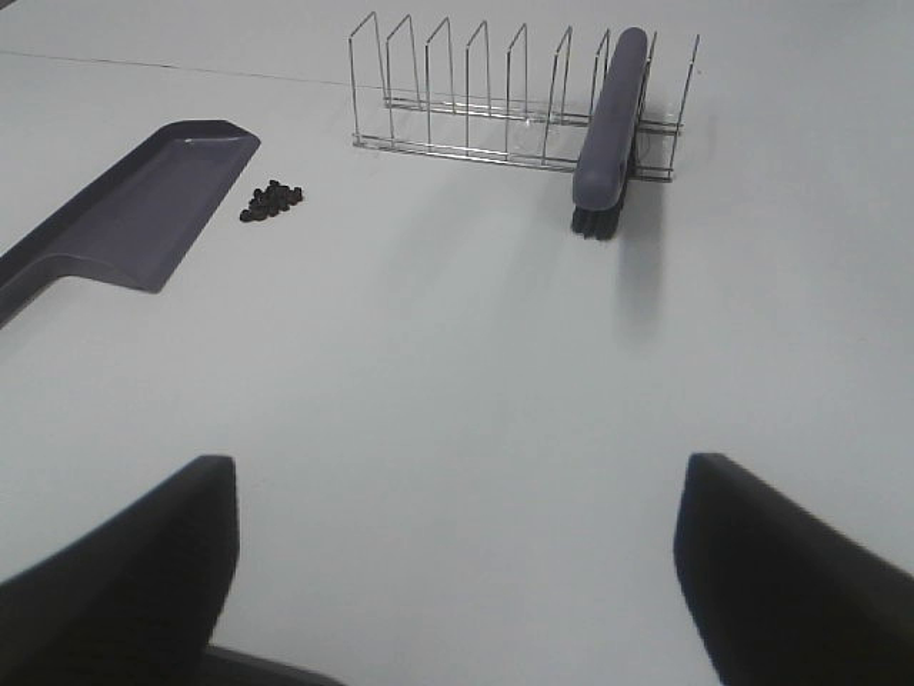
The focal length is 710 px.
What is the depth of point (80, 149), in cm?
68.1
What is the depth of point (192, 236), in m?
0.584
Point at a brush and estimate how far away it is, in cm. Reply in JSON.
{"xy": [607, 120], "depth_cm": 48.2}
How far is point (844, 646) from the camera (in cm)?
7.6
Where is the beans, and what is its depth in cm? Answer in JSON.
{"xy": [273, 200], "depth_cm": 61.6}
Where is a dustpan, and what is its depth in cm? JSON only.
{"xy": [136, 215], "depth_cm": 60.2}
